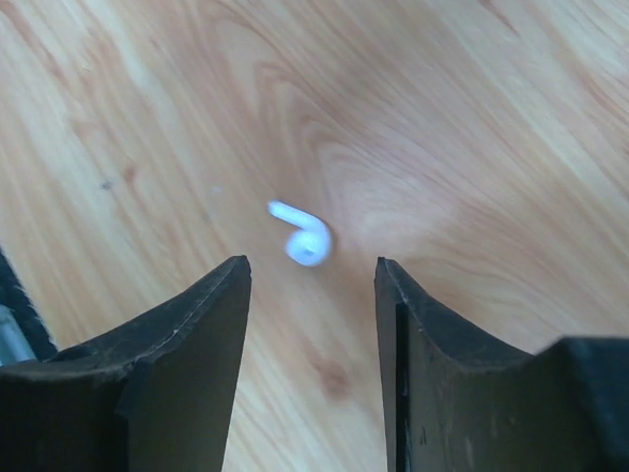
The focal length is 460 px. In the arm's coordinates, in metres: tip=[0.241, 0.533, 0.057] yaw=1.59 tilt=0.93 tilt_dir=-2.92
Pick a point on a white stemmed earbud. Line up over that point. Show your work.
White stemmed earbud: at (308, 246)
Going straight down, the gripper lands at: (337, 258)
Error right in the image ≈ -0.012 m
Error up in the image ≈ 0.005 m
Image right, in the arm's axes = (cos(yaw), sin(yaw)) = (cos(1.59), sin(1.59)) = (-0.019, 1.000)
Image up, in the arm's axes = (-sin(yaw), cos(yaw)) = (-1.000, -0.019)
Move = error right × image right + error up × image up = -0.012 × (-0.019, 1.000) + 0.005 × (-1.000, -0.019) = (-0.005, -0.012) m
Goal = tip + move = (0.241, 0.533) + (-0.005, -0.012) = (0.236, 0.521) m
Length of the move = √((-0.005)² + (-0.012)²) = 0.013 m
Lined up before the move (within 0.02 m)? 0.013 < 0.02, so yes
